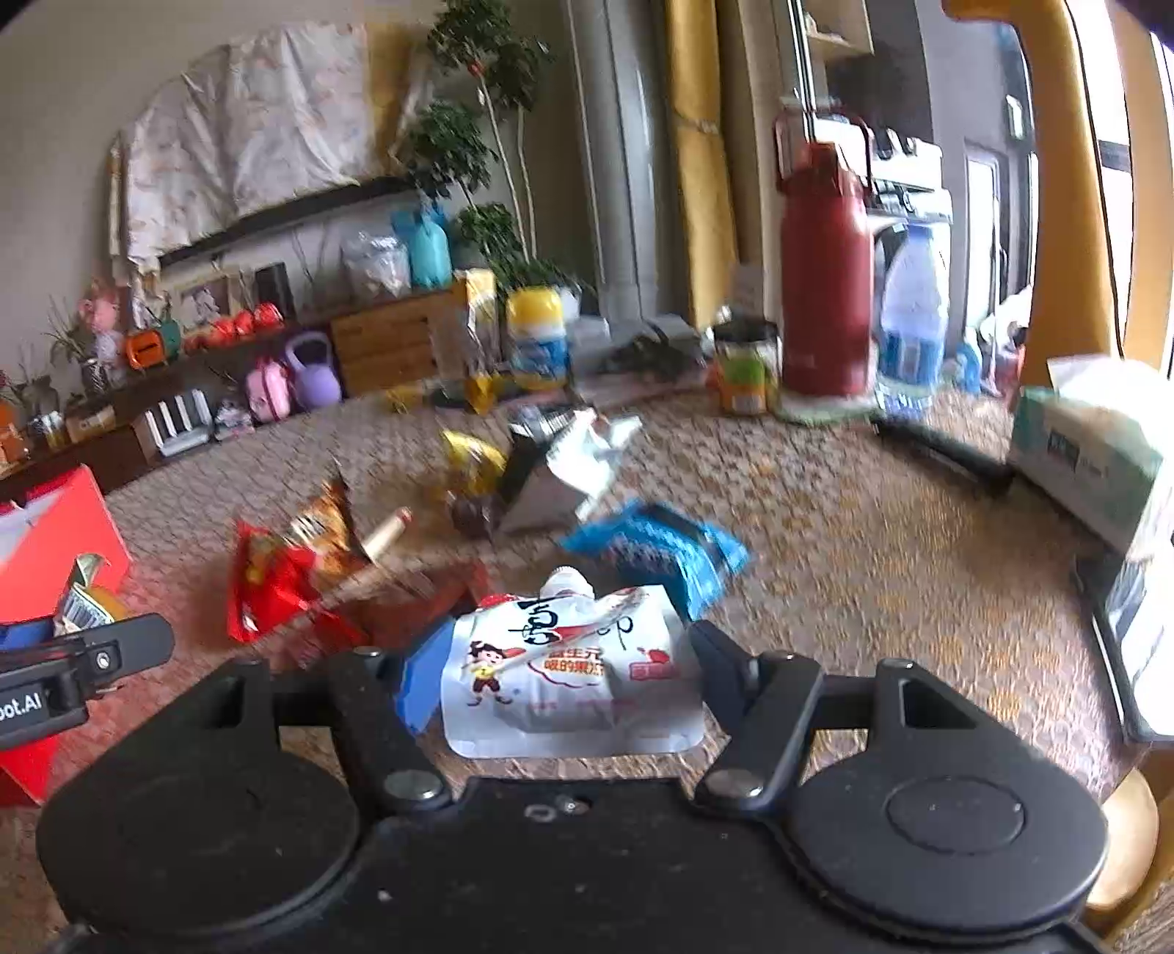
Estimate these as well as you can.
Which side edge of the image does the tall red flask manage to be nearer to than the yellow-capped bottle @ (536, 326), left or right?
Right

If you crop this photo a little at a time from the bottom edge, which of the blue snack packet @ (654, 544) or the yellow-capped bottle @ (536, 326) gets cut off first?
The blue snack packet

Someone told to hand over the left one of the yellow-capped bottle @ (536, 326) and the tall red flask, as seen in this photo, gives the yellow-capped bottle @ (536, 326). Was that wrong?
No

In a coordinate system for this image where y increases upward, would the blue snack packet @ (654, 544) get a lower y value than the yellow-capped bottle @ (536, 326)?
Yes

